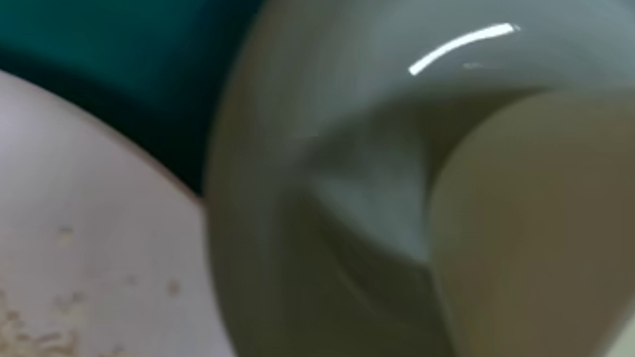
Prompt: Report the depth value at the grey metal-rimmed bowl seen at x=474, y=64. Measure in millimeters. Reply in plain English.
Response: The grey metal-rimmed bowl seen at x=474, y=64 sits 135 millimeters from the camera.

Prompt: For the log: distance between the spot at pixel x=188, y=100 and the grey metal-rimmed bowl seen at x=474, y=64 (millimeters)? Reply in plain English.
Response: The 3D distance between the spot at pixel x=188, y=100 and the grey metal-rimmed bowl seen at x=474, y=64 comes to 61 millimeters.

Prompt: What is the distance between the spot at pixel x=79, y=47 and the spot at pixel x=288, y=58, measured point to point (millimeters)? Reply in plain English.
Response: The segment joining the spot at pixel x=79, y=47 and the spot at pixel x=288, y=58 has a length of 43 millimeters.

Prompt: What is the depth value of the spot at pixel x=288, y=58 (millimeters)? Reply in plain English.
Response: From where the picture was taken, the spot at pixel x=288, y=58 is about 131 millimeters away.

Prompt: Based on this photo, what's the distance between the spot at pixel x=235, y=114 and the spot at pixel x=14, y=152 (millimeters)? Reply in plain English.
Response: The spot at pixel x=235, y=114 and the spot at pixel x=14, y=152 are 47 millimeters apart.

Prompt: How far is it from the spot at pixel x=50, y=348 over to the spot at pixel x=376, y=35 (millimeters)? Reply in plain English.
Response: The vector from the spot at pixel x=50, y=348 to the spot at pixel x=376, y=35 has a length of 102 millimeters.

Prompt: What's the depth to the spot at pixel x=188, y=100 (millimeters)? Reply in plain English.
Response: Along the camera's viewing axis, the spot at pixel x=188, y=100 is 135 millimeters out.

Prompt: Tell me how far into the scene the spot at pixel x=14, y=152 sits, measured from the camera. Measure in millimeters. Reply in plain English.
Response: The spot at pixel x=14, y=152 sits 132 millimeters from the camera.

